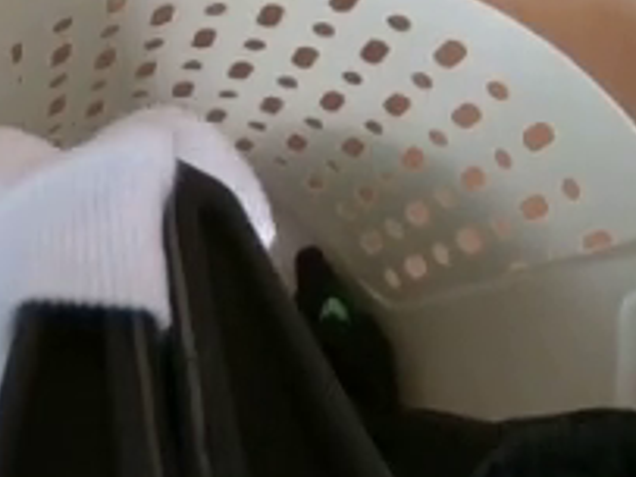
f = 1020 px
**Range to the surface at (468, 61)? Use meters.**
0.627 m

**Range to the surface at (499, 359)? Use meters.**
0.685 m

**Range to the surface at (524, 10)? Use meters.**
1.003 m

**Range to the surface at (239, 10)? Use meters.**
0.620 m

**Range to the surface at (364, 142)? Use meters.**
0.727 m

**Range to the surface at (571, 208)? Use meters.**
0.635 m

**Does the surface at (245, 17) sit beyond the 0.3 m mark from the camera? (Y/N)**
Y

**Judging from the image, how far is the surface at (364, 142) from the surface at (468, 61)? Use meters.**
0.119 m

